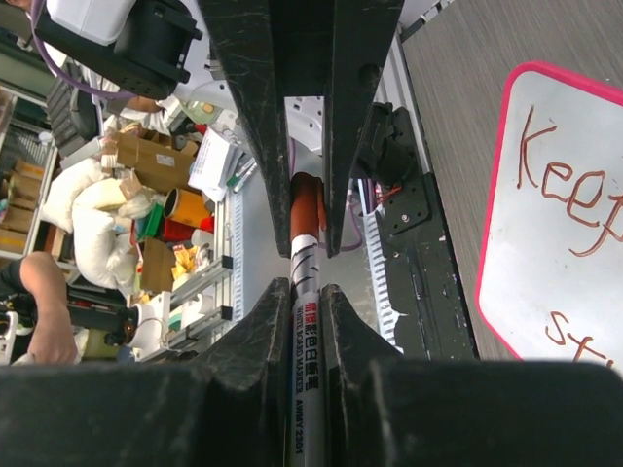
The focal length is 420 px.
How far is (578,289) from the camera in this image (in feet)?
0.986

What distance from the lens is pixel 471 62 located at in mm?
583

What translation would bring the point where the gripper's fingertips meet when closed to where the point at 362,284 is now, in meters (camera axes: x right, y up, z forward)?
(0.077, -0.056, 0.479)

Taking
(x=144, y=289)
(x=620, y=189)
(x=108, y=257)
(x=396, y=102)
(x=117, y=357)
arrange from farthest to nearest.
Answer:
(x=108, y=257) → (x=144, y=289) → (x=117, y=357) → (x=396, y=102) → (x=620, y=189)

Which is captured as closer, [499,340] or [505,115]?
[505,115]

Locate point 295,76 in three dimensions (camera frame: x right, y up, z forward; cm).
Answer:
(-0.6, 5.9, 15.9)

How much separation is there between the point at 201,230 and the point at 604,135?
8.982 ft

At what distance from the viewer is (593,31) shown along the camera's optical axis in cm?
46.3

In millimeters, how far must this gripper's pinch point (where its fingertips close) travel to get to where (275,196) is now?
41

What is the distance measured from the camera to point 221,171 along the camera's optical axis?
1.015m

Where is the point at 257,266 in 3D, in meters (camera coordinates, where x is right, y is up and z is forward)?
(-0.110, -0.067, 0.861)

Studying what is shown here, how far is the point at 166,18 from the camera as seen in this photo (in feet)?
1.336

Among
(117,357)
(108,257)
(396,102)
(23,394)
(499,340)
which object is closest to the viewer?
(23,394)

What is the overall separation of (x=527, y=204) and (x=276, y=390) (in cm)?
30.4

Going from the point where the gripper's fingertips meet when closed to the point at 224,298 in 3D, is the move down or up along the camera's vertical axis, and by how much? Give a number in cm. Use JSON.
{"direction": "down", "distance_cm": 12.2}

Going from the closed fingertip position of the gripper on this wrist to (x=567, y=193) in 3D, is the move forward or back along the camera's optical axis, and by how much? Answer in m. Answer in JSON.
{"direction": "forward", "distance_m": 0.128}

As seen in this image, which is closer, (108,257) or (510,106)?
(510,106)

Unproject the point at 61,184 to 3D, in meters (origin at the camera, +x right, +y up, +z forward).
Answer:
(-1.882, 0.370, 3.187)

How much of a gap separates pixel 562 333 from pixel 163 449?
378 millimetres

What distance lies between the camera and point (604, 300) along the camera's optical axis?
280 mm

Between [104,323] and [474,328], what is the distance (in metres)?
0.915

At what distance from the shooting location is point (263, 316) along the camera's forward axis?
10.7 cm

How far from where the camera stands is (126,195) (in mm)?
3008

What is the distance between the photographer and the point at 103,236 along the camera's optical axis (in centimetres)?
295.6

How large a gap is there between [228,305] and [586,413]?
905mm

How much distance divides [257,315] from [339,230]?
79 mm

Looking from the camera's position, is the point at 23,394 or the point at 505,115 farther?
the point at 505,115
